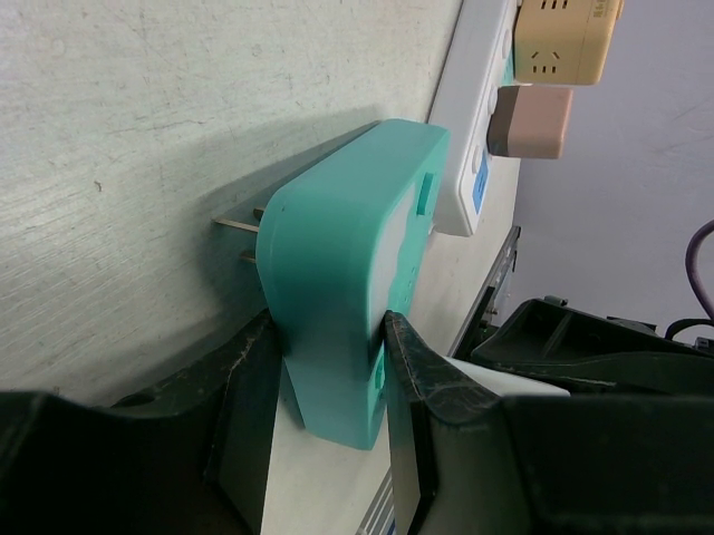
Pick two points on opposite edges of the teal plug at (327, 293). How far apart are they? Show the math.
True size ≈ 11.3 cm
Edges: (299, 407), (368, 130)
Size in the image = √((368 − 299)² + (407 − 130)²) = 285 px
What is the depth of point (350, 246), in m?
0.11
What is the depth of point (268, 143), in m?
0.14
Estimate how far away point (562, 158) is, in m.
0.68
